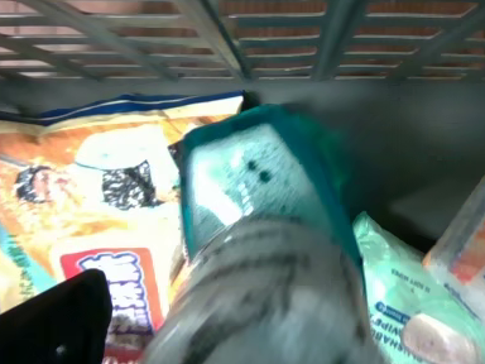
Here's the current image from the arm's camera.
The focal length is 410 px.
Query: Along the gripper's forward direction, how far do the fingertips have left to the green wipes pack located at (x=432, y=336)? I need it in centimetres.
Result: around 6.9 centimetres
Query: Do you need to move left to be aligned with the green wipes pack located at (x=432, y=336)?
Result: no
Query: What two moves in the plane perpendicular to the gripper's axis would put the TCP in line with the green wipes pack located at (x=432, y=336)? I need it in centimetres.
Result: 6.4 centimetres to the right, 9.8 centimetres down
